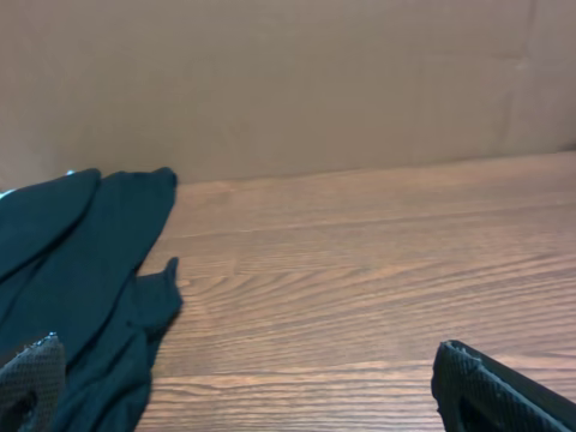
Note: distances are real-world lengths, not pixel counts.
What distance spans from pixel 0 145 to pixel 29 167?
0.05 m

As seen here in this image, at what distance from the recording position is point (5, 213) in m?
0.47

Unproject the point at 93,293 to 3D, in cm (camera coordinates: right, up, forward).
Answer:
(-18.6, -7.4, 35.4)

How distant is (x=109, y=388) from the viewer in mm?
253

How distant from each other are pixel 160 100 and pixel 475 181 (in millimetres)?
460

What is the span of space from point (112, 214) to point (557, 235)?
524 mm

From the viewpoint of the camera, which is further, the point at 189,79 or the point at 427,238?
the point at 189,79

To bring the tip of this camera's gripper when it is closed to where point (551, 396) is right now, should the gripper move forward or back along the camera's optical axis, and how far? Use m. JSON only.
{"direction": "back", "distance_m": 0.025}

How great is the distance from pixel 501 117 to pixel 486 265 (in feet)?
1.04

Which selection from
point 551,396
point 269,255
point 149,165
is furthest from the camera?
point 149,165

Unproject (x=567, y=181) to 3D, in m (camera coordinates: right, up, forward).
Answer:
(0.371, 0.046, 0.554)

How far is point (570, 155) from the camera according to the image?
0.63m

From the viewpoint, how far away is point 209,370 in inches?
11.75

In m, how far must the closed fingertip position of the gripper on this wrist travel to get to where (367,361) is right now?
0.23

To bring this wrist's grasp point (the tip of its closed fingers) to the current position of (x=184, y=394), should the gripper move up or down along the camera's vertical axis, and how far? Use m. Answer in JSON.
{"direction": "down", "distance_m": 0.098}

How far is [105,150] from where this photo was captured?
1.887 ft

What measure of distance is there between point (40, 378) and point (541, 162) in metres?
0.69

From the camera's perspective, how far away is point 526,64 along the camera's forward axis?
0.58 meters

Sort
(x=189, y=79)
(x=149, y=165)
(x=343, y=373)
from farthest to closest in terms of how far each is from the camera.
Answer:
(x=149, y=165), (x=189, y=79), (x=343, y=373)

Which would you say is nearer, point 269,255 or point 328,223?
point 269,255

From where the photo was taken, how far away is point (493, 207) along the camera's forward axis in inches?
19.90

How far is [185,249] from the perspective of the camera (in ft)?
1.48

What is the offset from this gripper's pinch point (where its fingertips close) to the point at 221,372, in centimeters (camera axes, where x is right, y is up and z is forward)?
(-4.2, -8.7, 20.3)

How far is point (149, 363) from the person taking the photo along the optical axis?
0.30 metres

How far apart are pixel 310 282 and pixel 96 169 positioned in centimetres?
37.7

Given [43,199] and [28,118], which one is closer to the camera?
[43,199]

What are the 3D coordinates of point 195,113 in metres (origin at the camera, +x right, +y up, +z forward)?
(-0.137, 0.150, 0.560)
